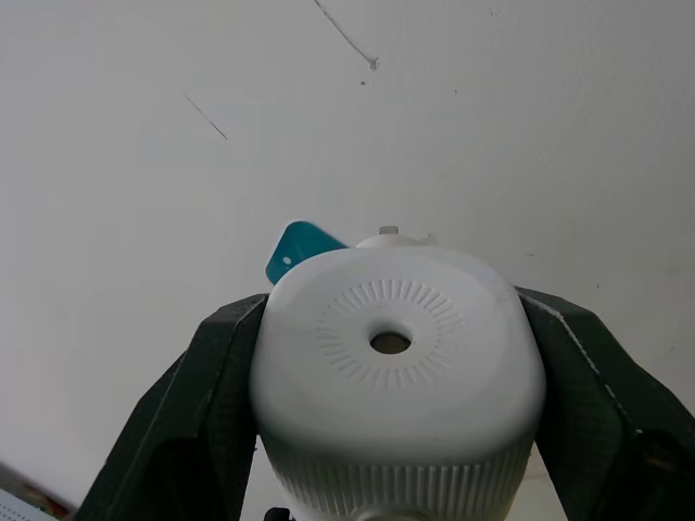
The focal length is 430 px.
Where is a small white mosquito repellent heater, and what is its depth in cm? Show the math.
Pixel: (399, 380)
Edge pixels: (251, 377), (543, 377)
Apparent span = 543 - 251 = 292 px
Actual span: about 5.2 cm
Depth = focal length * actual span / apparent span = 430 * 5.2 / 292 = 7.7 cm
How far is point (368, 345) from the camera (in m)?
0.081
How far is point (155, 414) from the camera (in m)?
0.061
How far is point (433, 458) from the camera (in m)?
0.065
